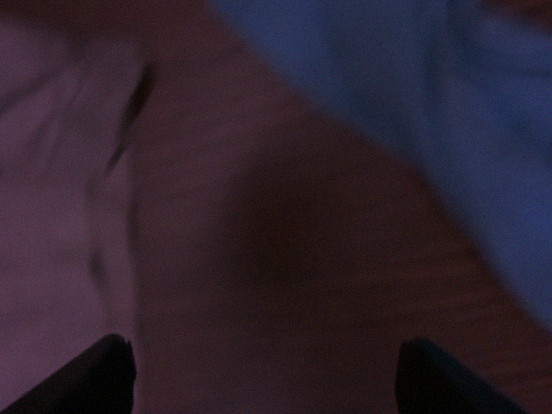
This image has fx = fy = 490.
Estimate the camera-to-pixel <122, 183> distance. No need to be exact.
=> It's 24 centimeters away.
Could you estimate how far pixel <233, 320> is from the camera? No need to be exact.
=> About 25 centimeters.
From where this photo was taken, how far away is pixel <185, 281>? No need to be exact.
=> Looks like 25 centimeters.
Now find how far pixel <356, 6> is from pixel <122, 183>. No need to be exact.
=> Just about 14 centimeters.
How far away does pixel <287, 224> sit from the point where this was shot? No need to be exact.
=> Maybe 25 centimeters.
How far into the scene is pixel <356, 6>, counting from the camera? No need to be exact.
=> Approximately 22 centimeters.
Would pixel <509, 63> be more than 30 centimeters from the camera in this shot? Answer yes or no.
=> no
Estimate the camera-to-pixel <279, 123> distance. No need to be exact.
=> It's roughly 24 centimeters from the lens.
